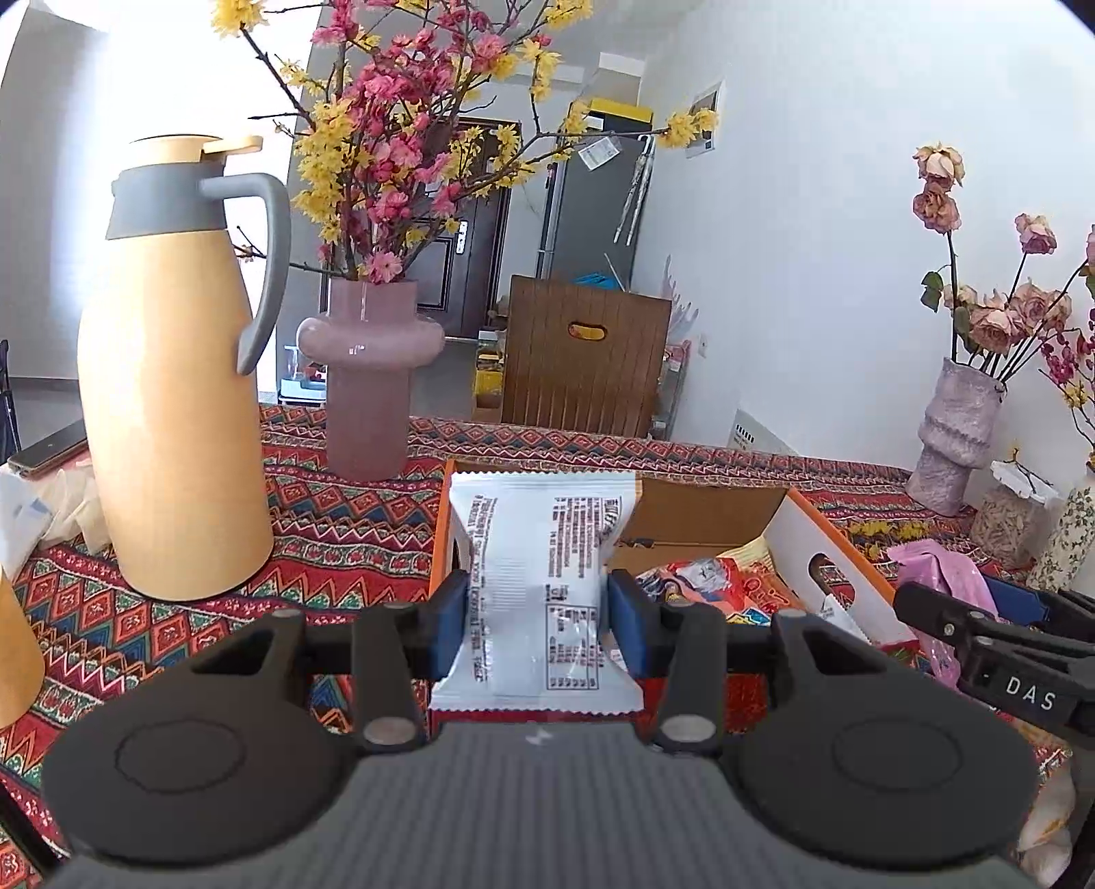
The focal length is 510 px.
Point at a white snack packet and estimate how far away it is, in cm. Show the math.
Position in the image: (541, 582)
Edge pixels: (536, 711), (537, 473)
Apparent size = √((537 − 536)² + (711 − 473)²) = 238 px
Real size ≈ 6.4 cm
Distance from the camera = focal length × real size / apparent size = 510 × 6.4 / 238 = 13.7 cm
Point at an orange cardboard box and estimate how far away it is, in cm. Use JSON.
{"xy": [832, 548], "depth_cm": 38.0}
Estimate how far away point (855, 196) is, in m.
1.02
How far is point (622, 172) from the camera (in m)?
2.71
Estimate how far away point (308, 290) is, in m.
2.83
